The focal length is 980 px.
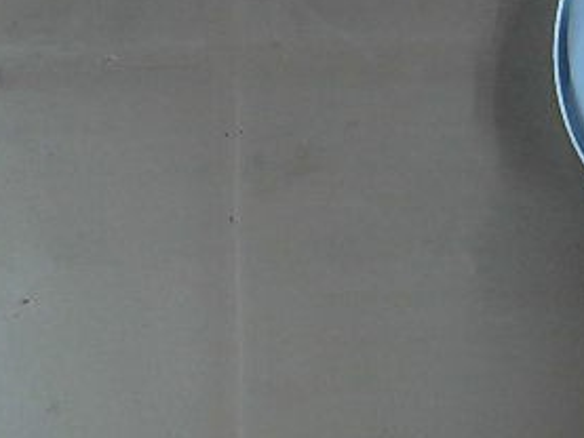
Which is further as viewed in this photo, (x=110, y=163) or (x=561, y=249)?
(x=561, y=249)

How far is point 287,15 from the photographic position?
0.435 m

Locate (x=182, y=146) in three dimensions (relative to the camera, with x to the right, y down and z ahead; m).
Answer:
(-0.049, -0.032, 0.435)

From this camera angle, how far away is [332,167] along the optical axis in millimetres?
444

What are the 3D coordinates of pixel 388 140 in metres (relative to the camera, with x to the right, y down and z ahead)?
(0.042, -0.035, 0.446)

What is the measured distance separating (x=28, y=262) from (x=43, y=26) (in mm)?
104

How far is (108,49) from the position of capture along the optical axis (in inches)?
16.79

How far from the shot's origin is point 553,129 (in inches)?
17.89

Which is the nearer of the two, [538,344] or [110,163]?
[110,163]

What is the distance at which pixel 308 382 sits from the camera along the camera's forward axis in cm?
45.4

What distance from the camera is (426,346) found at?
0.458 m

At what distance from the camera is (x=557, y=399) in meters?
0.469

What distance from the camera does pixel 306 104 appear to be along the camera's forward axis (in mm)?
440

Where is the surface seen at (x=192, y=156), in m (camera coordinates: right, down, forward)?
(-0.044, -0.028, 0.436)

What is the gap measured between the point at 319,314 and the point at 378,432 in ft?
0.208

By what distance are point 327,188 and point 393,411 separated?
10.9 centimetres

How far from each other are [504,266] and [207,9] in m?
0.177

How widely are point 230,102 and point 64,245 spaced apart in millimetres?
98

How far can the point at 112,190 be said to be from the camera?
0.433 metres

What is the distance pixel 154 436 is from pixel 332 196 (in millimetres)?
138
